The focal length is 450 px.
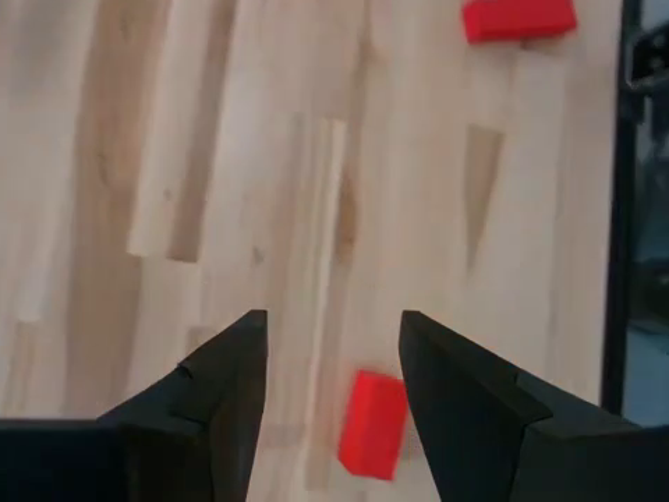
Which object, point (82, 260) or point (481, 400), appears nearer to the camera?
point (481, 400)

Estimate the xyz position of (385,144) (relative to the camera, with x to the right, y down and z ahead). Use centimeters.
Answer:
(3.6, -7.7, 33.2)

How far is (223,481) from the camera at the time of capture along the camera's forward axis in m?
0.061

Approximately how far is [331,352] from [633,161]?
0.302 m

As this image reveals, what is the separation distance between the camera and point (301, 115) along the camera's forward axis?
0.316 metres

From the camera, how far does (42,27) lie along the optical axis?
0.891 ft

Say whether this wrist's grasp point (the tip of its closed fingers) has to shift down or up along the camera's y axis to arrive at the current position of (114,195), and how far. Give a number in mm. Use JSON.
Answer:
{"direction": "up", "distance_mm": 55}

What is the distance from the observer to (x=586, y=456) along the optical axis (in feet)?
0.172

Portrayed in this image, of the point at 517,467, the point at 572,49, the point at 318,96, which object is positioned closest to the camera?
the point at 517,467

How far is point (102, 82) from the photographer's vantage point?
0.280 meters

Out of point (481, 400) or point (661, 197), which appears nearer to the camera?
point (481, 400)

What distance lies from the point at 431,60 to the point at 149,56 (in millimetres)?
204

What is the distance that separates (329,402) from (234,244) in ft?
0.406

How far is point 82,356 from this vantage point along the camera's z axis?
26.3 cm

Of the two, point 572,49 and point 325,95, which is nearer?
point 325,95

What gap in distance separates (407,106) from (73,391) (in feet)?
0.974

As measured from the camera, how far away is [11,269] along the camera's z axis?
256 mm

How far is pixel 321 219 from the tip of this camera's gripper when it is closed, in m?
0.209

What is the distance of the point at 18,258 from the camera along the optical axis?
25.7cm

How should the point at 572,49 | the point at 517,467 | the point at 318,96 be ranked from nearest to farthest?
the point at 517,467, the point at 318,96, the point at 572,49

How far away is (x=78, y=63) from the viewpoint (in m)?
0.276

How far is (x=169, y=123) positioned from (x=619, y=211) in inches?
14.13

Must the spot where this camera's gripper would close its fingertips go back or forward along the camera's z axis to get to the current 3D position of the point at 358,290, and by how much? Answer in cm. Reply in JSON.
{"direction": "forward", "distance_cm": 20.8}

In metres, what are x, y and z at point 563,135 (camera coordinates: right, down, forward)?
(0.184, -0.093, 0.378)

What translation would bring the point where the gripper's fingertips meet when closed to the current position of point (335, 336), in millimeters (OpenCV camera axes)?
(-2, 39, 200)

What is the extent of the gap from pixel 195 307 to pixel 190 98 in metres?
0.139

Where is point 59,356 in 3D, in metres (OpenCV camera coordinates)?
(-0.167, 0.064, 0.259)
